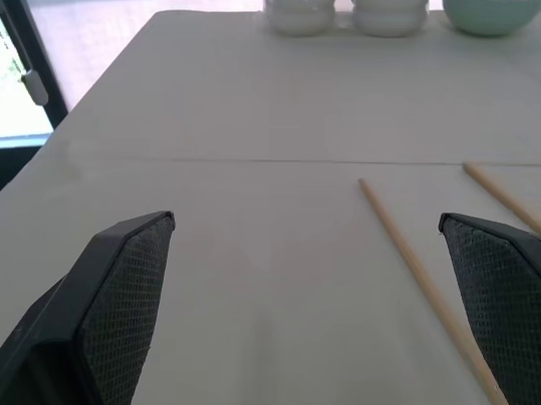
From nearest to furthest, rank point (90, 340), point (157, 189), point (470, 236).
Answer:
point (90, 340)
point (470, 236)
point (157, 189)

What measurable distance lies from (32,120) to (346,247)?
104.1 cm

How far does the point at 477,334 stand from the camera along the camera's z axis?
87 mm

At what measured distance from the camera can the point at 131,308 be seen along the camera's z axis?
7.5cm

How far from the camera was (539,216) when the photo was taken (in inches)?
10.82

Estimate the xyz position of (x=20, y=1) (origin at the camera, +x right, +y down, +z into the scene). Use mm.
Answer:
(-548, -442, 856)

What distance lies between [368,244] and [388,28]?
0.396m

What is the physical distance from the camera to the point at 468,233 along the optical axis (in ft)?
0.299

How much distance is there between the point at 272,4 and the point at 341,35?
11.0cm

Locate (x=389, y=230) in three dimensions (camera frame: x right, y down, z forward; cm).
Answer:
(8.1, 1.9, 26.9)

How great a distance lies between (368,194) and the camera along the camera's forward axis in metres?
0.298

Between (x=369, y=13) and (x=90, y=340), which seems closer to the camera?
(x=90, y=340)

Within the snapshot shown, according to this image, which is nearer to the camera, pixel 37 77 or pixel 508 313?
pixel 508 313

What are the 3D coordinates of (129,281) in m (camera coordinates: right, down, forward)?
(-0.026, 0.015, 0.075)

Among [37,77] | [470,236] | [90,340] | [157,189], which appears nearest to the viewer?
[90,340]

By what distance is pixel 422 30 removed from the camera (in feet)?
1.835

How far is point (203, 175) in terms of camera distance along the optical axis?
0.329 meters

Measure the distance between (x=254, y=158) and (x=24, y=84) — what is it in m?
0.880

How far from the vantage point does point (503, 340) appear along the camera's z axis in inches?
3.01

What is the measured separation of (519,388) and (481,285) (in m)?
0.021

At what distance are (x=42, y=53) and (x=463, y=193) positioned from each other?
985 mm

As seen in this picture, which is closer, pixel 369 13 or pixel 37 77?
pixel 369 13

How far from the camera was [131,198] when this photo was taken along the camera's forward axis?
313 millimetres
